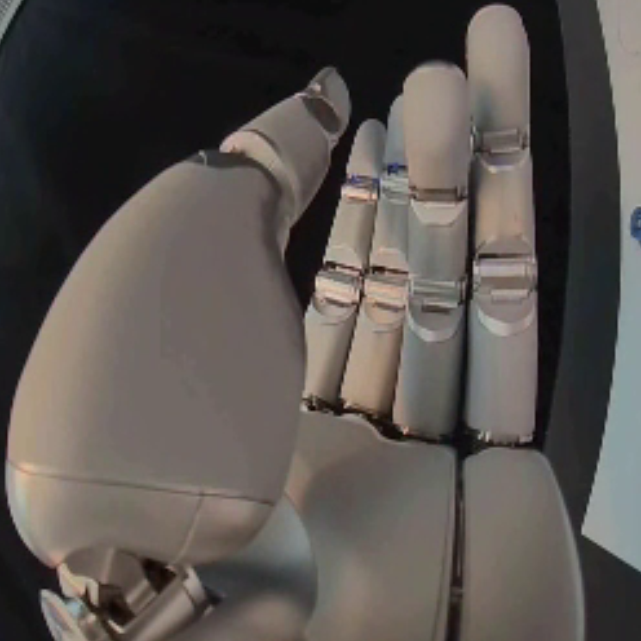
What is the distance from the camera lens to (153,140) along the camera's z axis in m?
0.67

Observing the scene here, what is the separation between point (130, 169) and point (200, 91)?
21.3cm

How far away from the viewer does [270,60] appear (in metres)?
0.64

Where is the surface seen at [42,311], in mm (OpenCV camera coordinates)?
(-651, 20, 678)

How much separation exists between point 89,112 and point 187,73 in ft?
0.98

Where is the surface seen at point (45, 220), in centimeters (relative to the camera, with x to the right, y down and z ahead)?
(-68.6, -16.5, 69.4)

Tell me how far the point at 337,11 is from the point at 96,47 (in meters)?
0.68

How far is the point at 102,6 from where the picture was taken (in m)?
0.72

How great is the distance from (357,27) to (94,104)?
67.8cm

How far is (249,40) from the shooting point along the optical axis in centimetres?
65.3

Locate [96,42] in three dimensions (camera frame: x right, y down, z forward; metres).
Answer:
(-0.626, -0.599, 0.715)

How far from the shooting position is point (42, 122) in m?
0.72

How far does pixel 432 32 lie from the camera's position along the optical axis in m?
0.60

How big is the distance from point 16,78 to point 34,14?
24.8cm

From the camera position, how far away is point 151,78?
682 mm

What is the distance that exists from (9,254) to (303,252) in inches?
31.55

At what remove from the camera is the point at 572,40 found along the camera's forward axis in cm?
27.7

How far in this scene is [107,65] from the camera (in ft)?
2.31
